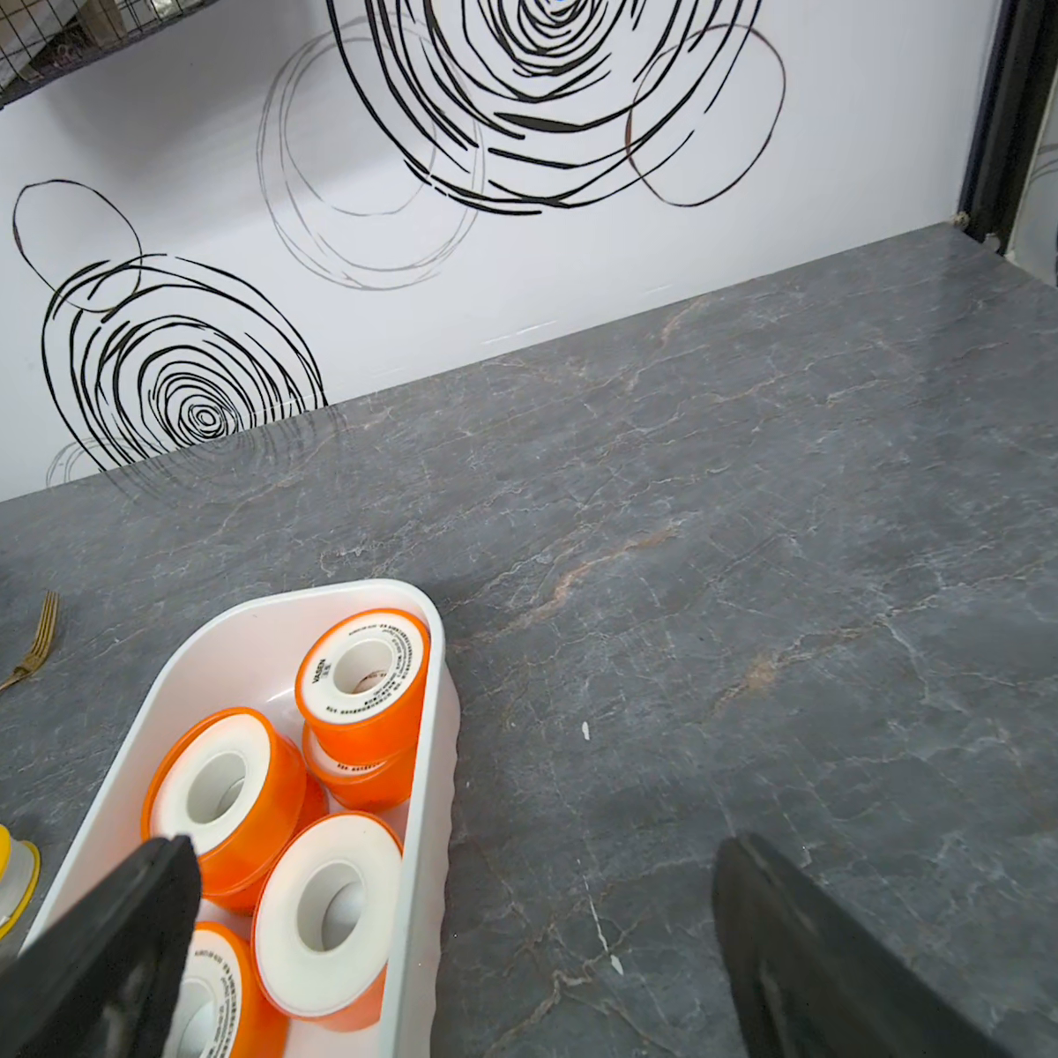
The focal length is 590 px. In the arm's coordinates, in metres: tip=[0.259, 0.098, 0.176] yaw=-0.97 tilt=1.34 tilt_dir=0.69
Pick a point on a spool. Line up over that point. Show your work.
Spool: pixel (368, 659)
Where the gripper would land: below the image
Offset right in the image ≈ -0.092 m
Offset up in the image ≈ 0.149 m
Image right, in the arm's axes = (cos(yaw), sin(yaw)) = (cos(-0.97), sin(-0.97)) = (0.565, -0.825)
Image up, in the arm's axes = (-sin(yaw), cos(yaw)) = (0.825, 0.565)
Move = offset right × image right + offset up × image up = -0.092 × (0.565, -0.825) + 0.149 × (0.825, 0.565) = (0.071, 0.160) m
Target = tip + move = (0.259, 0.098) + (0.071, 0.160) = (0.330, 0.258) m
Length of the move = √(0.071² + 0.160²) = 0.175 m
Lined up before moving (within 0.02 m)? 0.175 ≥ 0.02, so no
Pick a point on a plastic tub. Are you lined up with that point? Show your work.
Plastic tub: pixel (238, 659)
Where the gripper would land: below the image
Offset right in the image ≈ -0.179 m
Offset up in the image ≈ 0.172 m
Image right, in the arm's axes = (cos(yaw), sin(yaw)) = (cos(-0.97), sin(-0.97)) = (0.565, -0.825)
Image up, in the arm's axes = (-sin(yaw), cos(yaw)) = (0.825, 0.565)
Move = offset right × image right + offset up × image up = -0.179 × (0.565, -0.825) + 0.172 × (0.825, 0.565) = (0.041, 0.245) m
Target = tip + move = (0.259, 0.098) + (0.041, 0.245) = (0.300, 0.343) m
Length of the move = √(0.041² + 0.245²) = 0.248 m
Lined up (within 0.02 m)? 0.248 ≥ 0.02, so no
